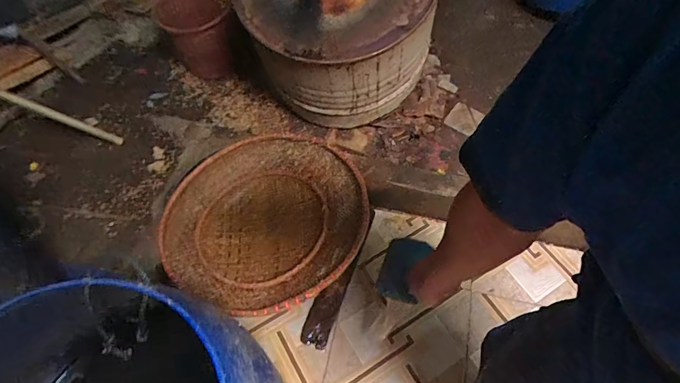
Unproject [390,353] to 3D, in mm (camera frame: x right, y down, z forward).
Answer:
(156, 495, 1212)

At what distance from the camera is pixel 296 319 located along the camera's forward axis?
1250 mm

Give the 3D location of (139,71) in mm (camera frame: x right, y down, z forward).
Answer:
(-782, -470, 1544)

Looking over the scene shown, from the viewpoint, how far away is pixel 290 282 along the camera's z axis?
3.289ft

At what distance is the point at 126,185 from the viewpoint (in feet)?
4.226

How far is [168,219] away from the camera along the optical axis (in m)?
1.090

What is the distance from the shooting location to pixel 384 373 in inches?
46.69

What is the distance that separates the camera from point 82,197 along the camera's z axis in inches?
48.80

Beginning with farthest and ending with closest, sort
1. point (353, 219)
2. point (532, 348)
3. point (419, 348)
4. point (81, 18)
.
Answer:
1. point (81, 18)
2. point (419, 348)
3. point (353, 219)
4. point (532, 348)

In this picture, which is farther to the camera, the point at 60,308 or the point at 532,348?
the point at 60,308

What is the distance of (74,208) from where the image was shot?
4.026ft

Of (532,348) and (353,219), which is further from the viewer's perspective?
(353,219)

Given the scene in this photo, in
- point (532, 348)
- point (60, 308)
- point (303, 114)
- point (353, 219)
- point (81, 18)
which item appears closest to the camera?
point (532, 348)

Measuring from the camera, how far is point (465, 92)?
1590mm

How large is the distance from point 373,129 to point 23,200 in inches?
43.68

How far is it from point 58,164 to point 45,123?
14.4 cm

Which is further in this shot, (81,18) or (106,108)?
(81,18)

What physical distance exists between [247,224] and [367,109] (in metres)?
0.526

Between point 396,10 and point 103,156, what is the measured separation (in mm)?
1035

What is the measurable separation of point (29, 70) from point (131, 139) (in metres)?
0.431

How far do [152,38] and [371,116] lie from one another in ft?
2.715

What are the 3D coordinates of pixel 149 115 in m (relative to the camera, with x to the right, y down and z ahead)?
(-0.694, -0.277, 1.441)

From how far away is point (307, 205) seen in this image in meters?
1.148
